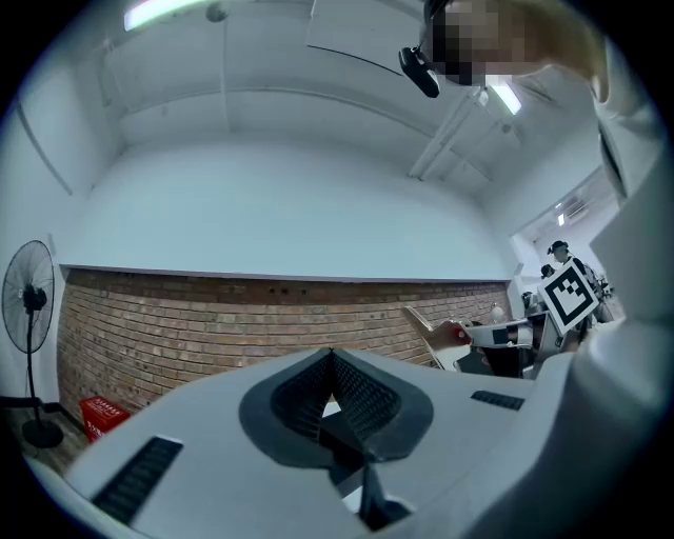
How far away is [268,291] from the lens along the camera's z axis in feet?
3.108

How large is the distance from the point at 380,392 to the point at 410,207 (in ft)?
5.829

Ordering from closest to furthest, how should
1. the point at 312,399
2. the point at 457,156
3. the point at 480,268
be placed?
the point at 312,399 → the point at 480,268 → the point at 457,156

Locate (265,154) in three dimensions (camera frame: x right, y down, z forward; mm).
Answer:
(-671, -1102, 1241)

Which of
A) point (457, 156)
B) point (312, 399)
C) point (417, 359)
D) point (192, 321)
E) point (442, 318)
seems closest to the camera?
point (312, 399)

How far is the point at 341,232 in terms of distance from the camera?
111.1 cm

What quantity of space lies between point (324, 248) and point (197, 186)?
1.140 meters

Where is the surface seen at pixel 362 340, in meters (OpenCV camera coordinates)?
(0.173, 0.468, 0.987)

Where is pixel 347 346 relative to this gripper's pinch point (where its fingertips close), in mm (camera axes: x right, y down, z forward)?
(59, 436, 834)

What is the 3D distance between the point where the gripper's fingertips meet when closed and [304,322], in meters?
0.893

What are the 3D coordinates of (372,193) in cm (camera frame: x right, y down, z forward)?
(34.1, -73.3, 140.9)

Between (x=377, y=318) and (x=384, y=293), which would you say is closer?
(x=377, y=318)

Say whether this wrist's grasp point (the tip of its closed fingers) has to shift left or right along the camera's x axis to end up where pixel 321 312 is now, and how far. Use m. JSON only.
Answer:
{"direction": "left", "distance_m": 0.102}

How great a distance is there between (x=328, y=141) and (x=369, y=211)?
1.163m

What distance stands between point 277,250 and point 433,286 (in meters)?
1.376

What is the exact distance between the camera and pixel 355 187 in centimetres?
136.7

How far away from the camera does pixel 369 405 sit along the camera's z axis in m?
0.069

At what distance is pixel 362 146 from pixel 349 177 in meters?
0.831

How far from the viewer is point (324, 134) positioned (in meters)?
1.581

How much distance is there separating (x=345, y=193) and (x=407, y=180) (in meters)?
1.039

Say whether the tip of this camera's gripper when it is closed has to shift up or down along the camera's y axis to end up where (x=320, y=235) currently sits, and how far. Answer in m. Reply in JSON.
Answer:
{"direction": "up", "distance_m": 0.287}

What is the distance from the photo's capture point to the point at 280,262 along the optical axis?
89.7 cm

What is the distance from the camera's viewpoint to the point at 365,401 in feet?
0.235

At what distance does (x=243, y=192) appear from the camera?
3.329ft

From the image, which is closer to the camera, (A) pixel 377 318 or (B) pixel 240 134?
(A) pixel 377 318

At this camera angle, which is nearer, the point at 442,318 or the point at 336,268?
the point at 336,268

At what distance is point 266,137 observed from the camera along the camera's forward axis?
4.467ft
